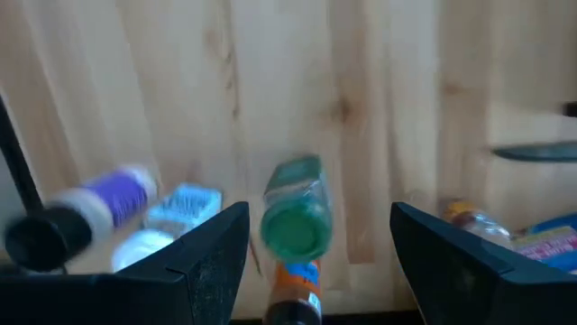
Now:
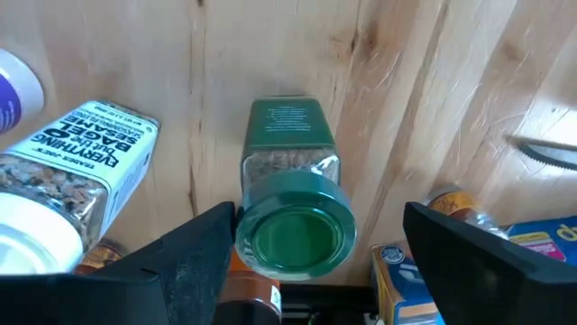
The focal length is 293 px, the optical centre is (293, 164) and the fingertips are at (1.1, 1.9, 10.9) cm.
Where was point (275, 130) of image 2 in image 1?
[284, 176]
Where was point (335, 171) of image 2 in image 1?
[317, 191]
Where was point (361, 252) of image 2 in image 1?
[397, 273]
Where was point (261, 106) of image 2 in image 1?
[280, 167]
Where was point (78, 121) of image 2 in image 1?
[176, 197]
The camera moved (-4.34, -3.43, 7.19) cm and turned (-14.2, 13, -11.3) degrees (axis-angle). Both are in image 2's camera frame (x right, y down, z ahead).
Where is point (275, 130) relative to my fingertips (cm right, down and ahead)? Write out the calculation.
Match in image 1: (284, 176)
Lens distortion: small
Without the rotation = (284, 176) rotated by (14.2, -13, 11.3) degrees = (220, 93)
Disparity in x = 220 - 275 = -55 px
Pixels from centre = 220 - 293 = -73 px
Depth = (focal length * move right - pixels from centre * move ahead) / disparity = (293 * (-4.34) - (-73) * 7.19) / (-55) = (-1271.62 - (-524.87)) / (-55) = -746.75 / (-55) = 13.6 cm
Right of the camera = (x - centre x) * depth / focal length = (275 - 293) * 13.6 / 293 = -0.8 cm
Down from the camera = (y - centre y) * depth / focal length = (130 - 164) * 13.6 / 293 = -1.6 cm
Offset = (right, down, depth) - fingertips = (-0.8, -1.6, 13.6) - (1.1, 1.9, 10.9) = (-1.9, -3.5, 2.7) cm
Between the fingers? no
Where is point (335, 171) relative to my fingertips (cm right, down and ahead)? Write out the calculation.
Match in image 1: (317, 191)
Lens distortion: small
Without the rotation = (317, 191) rotated by (14.2, -13, 11.3) degrees = (252, 116)
Disparity in x = 252 - 335 = -83 px
Pixels from centre = 252 - 293 = -41 px
Depth = (focal length * move right - pixels from centre * move ahead) / disparity = (293 * (-4.34) - (-41) * 7.19) / (-83) = (-1271.62 - (-294.79)) / (-83) = -976.83 / (-83) = 11.8 cm
Right of the camera = (x - centre x) * depth / focal length = (335 - 293) * 11.8 / 293 = 1.7 cm
Down from the camera = (y - centre y) * depth / focal length = (171 - 164) * 11.8 / 293 = 0.3 cm
Offset = (right, down, depth) - fingertips = (1.7, 0.3, 11.8) - (1.1, 1.9, 10.9) = (0.6, -1.6, 0.9) cm
Between the fingers? maybe
